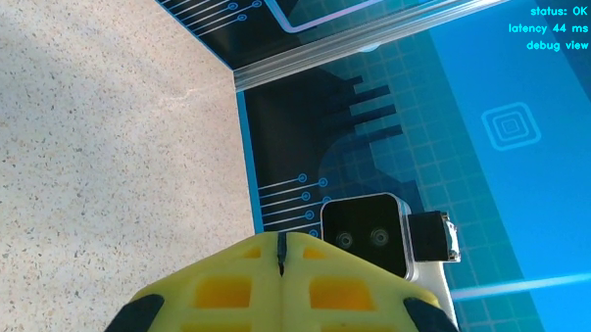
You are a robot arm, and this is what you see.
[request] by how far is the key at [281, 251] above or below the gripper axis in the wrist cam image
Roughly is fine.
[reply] Up: 0.01 meters.
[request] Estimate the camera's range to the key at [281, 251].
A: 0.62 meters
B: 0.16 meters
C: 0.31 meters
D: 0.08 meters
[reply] D
